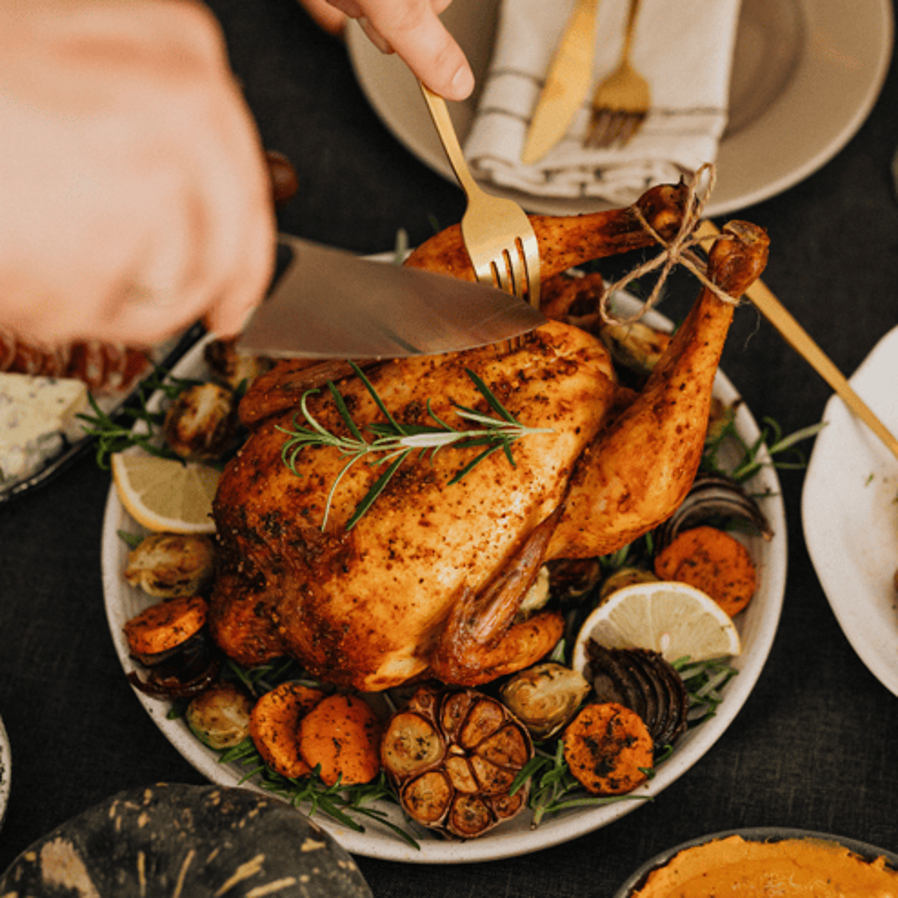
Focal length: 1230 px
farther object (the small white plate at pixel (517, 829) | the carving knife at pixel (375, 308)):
The small white plate
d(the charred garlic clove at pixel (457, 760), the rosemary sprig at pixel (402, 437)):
5.1 inches
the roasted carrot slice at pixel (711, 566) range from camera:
20.6 inches
